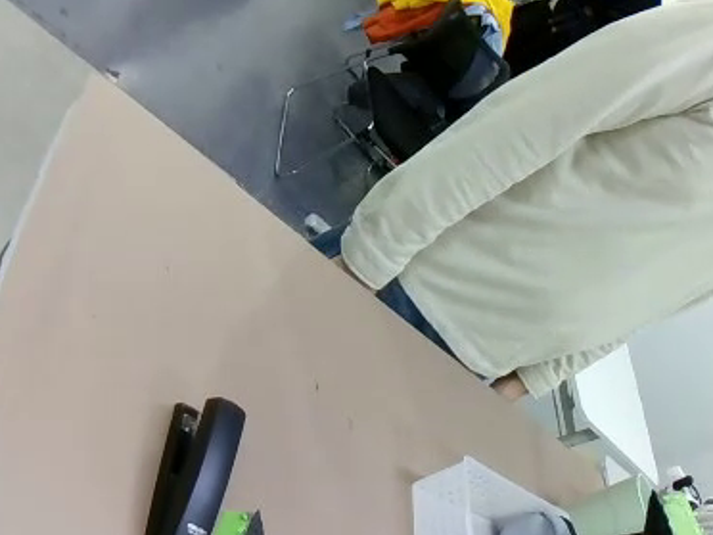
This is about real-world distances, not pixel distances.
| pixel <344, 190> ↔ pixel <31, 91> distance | 4.7 feet |
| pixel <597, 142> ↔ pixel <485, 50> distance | 5.7 feet |
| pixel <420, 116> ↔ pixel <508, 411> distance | 5.4 feet |
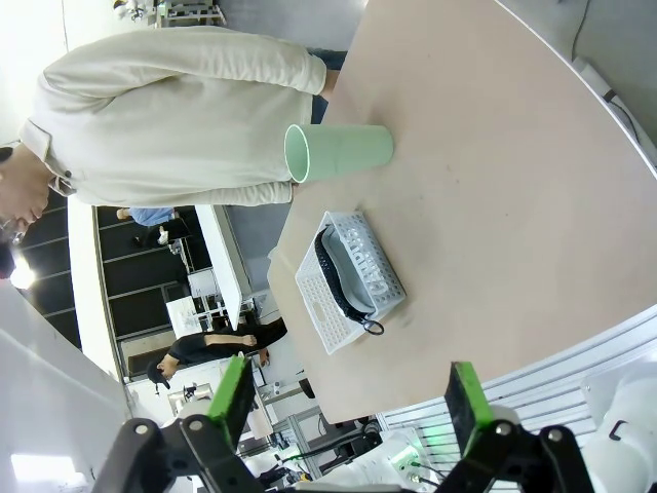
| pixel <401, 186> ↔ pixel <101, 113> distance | 1.9 feet |
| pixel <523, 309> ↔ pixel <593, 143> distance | 0.7 feet |
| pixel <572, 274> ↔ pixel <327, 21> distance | 7.9 feet |
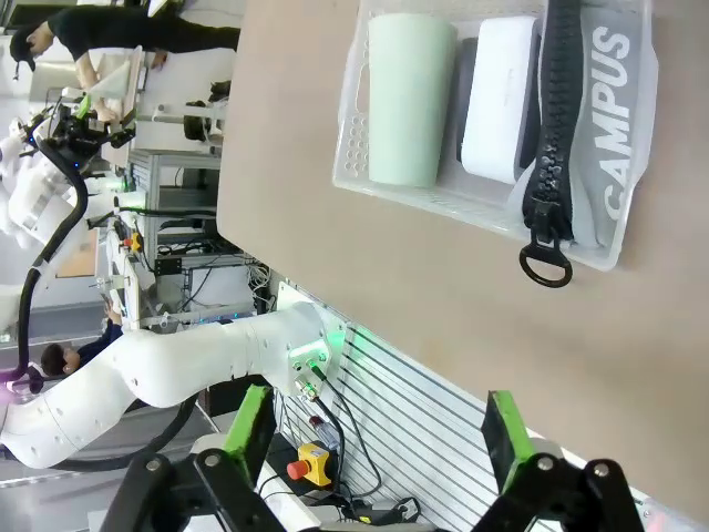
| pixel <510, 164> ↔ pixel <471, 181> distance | 0.3 feet |
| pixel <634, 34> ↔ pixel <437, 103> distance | 0.6 feet |
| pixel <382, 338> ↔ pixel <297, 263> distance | 0.6 feet |
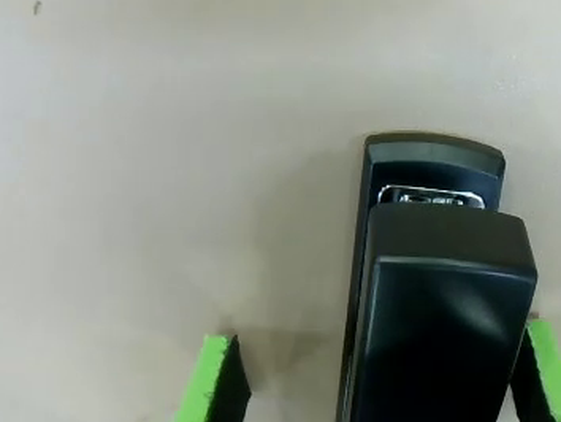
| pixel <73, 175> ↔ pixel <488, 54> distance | 0.4 feet |
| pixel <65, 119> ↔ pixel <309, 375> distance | 0.3 feet |
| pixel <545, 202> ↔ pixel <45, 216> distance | 0.4 feet |
